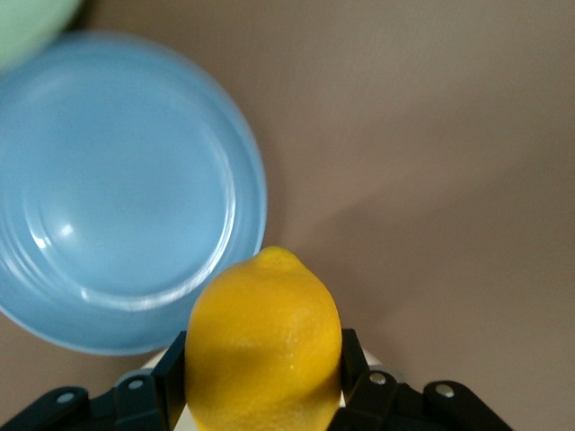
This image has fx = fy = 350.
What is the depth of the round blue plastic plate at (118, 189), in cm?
23.1
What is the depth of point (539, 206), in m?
0.253
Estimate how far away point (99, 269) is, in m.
0.241
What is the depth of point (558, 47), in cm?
23.8
